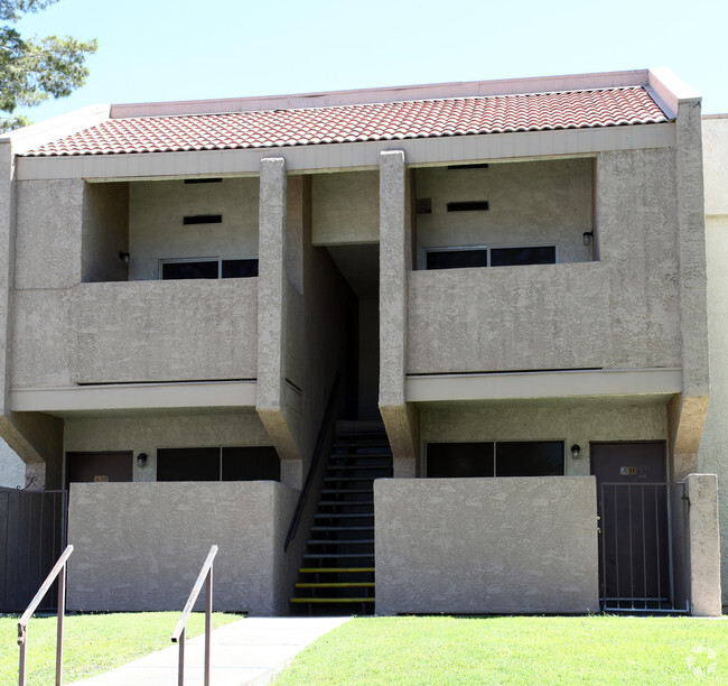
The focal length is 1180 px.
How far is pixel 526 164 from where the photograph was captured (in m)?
19.0

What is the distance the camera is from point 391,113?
2055 centimetres

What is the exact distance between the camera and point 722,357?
19.0m

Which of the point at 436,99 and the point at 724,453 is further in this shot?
the point at 436,99

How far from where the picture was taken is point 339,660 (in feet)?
34.7

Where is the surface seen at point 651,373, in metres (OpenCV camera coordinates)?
(3.98, 0.43, 16.31)

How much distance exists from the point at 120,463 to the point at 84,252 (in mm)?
3800

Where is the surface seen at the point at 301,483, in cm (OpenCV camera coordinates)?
(-97, 219, 1834)

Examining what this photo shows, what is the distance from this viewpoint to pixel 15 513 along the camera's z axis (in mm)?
17844

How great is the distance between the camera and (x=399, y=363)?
55.0ft

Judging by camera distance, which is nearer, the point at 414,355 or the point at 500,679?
the point at 500,679

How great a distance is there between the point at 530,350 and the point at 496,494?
2.23 metres

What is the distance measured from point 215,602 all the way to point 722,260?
9.82 m

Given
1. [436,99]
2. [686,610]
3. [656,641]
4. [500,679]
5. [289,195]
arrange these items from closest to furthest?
1. [500,679]
2. [656,641]
3. [686,610]
4. [289,195]
5. [436,99]

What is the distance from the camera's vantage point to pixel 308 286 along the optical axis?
18969mm

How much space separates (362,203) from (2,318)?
19.4ft

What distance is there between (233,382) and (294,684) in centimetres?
801

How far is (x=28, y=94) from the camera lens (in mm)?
26047

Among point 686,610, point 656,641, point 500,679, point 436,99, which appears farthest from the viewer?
point 436,99

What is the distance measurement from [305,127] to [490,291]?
15.2ft

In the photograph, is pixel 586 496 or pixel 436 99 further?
pixel 436 99

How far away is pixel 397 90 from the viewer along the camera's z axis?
2231 centimetres

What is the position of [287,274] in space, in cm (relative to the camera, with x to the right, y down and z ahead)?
(-117, -105, 1792)
